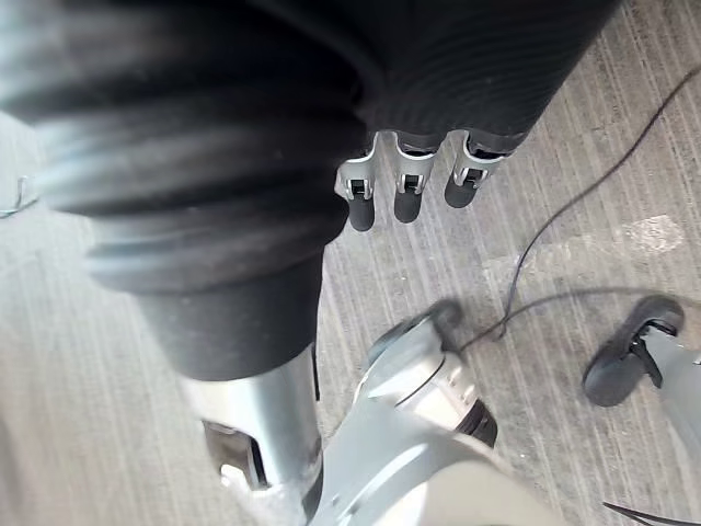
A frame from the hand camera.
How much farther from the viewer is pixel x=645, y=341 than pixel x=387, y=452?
30.4 centimeters.
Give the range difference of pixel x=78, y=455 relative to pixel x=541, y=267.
54.3 centimeters.
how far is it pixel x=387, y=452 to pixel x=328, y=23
22.4 centimeters.
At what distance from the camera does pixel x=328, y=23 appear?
5.1 centimeters.
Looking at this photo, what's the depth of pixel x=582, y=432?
58.0 centimeters.
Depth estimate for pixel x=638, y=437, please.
55.3 centimeters.
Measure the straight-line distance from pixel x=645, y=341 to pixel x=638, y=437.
17.5 centimeters.
